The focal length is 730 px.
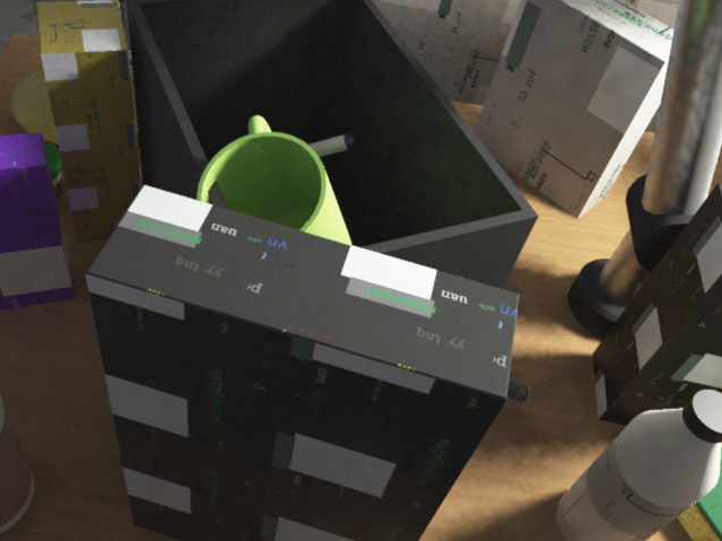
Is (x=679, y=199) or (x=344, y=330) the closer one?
(x=344, y=330)

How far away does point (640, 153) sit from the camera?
0.92 metres

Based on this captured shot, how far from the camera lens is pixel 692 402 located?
1.489ft

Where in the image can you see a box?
(699, 308)

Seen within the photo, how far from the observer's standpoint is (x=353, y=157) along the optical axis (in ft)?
2.35

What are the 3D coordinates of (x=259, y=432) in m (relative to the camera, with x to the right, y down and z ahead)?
(-0.052, 0.083, 0.375)

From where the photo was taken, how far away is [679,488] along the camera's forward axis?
1.546 feet

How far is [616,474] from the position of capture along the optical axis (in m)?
0.50

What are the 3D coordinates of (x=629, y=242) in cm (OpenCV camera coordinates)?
(23.9, -2.5, 65.7)

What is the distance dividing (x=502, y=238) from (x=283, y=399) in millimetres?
208

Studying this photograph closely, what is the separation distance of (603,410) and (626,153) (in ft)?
0.96

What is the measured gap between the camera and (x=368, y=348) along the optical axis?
30.7 centimetres

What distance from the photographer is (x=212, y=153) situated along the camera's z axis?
28.27 inches

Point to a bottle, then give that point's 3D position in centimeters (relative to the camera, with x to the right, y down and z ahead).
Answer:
(647, 477), at (18.4, 13.3, 47.7)

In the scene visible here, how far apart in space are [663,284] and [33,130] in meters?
0.62

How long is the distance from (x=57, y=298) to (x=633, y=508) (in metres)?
0.49

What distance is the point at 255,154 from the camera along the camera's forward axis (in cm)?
46.5
